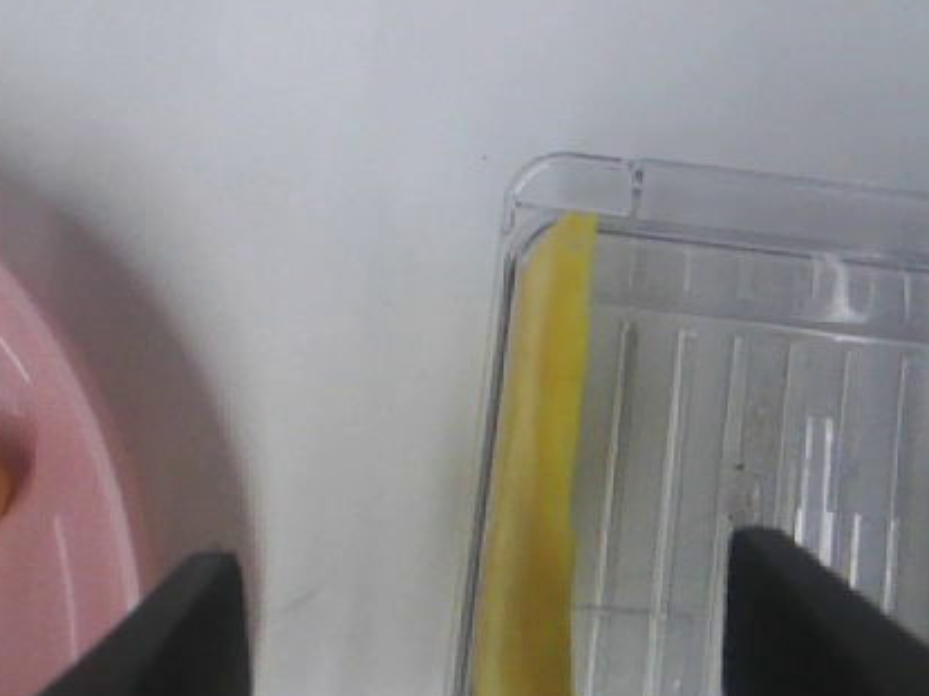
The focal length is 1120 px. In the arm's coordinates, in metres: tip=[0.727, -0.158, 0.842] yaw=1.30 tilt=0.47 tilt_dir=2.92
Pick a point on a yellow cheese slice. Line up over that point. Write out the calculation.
Yellow cheese slice: pixel (533, 571)
Going straight down, the gripper lands at: (470, 583)
Gap right in the image ≈ 0.008 m
Gap up in the image ≈ 0.002 m
Image right, in the arm's axes = (cos(yaw), sin(yaw)) = (cos(1.30), sin(1.30)) = (0.267, 0.964)
Image up, in the arm's axes = (-sin(yaw), cos(yaw)) = (-0.964, 0.267)
Move = gap right × image right + gap up × image up = 0.008 × (0.267, 0.964) + 0.002 × (-0.964, 0.267) = (0.000, 0.008) m
Goal = tip + move = (0.727, -0.158) + (0.000, 0.008) = (0.727, -0.150) m
Length of the move = √(0.000² + 0.008²) = 0.008 m
Lined up already (within 0.02 m)? 0.008 < 0.02, so yes
